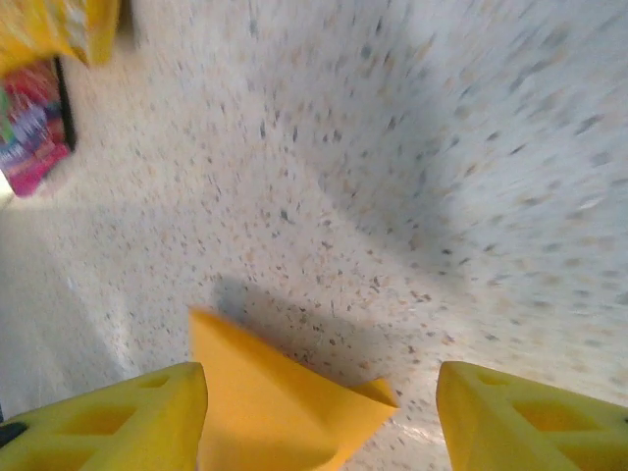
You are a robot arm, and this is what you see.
The range from the camera to the paper at (275, 402) is 14 cm.
The scene depth at the spot at pixel (601, 299) is 8 cm.
From the lens, the spot at pixel (146, 51) is about 18 cm away.
The distance from the camera to the spot at pixel (303, 319) is 14 cm.
Of the pair the spot at pixel (130, 191) and the spot at pixel (417, 211), the one farther out is the spot at pixel (130, 191).
